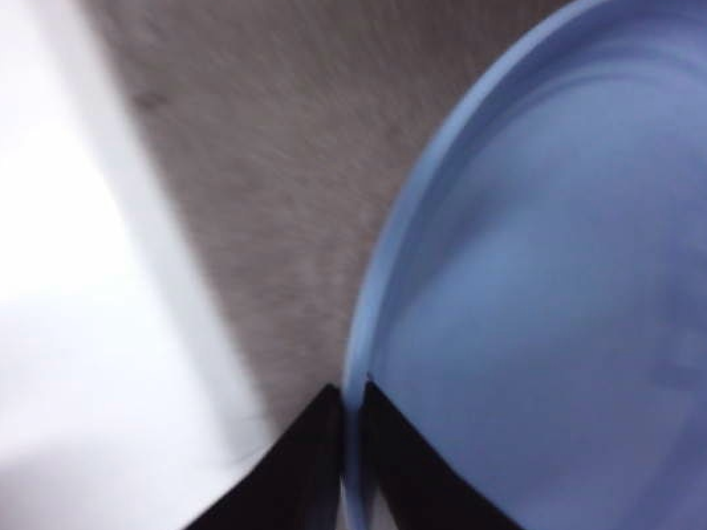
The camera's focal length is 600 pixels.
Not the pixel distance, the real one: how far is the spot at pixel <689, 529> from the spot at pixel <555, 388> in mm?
69
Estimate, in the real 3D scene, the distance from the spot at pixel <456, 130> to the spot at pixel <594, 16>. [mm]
48
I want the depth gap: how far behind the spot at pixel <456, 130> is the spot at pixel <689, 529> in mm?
39
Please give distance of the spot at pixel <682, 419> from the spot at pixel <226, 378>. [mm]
147
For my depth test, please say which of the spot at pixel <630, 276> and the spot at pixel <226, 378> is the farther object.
spot at pixel <226, 378>
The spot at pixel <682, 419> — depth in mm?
188
